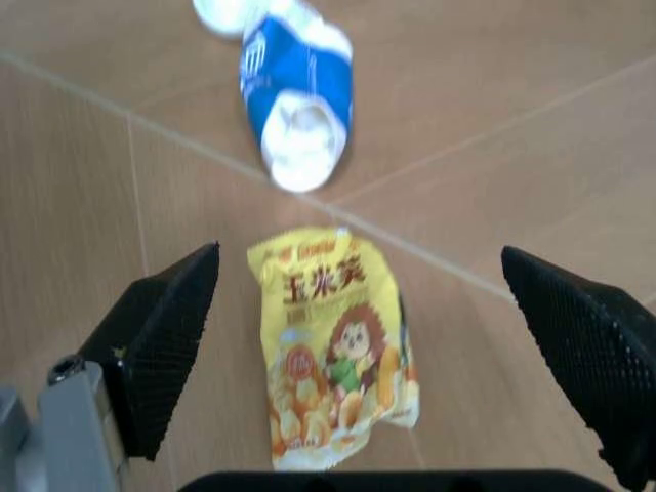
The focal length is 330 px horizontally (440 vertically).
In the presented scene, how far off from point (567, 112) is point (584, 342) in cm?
30.0

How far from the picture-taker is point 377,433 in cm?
22.3

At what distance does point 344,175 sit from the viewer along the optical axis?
0.954 ft

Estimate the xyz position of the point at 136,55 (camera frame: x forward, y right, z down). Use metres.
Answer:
(0.349, -0.200, -0.154)

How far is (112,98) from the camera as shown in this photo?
33.0 centimetres

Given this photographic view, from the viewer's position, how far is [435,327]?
24.5cm

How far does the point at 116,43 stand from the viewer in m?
0.357

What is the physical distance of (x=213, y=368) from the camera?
0.784 ft

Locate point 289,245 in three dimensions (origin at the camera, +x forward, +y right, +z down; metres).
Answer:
(0.250, -0.027, -0.003)

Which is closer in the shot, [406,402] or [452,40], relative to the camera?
[406,402]

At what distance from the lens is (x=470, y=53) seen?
1.107ft

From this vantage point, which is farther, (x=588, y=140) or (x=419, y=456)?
(x=588, y=140)

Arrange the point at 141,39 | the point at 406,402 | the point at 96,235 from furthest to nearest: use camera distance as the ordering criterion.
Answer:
the point at 141,39, the point at 96,235, the point at 406,402

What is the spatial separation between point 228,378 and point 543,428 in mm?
217

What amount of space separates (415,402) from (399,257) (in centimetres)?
8.4

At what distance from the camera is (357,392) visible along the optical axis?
0.713 feet

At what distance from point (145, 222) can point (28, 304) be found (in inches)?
3.82

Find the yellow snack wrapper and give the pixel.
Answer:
(333, 354)
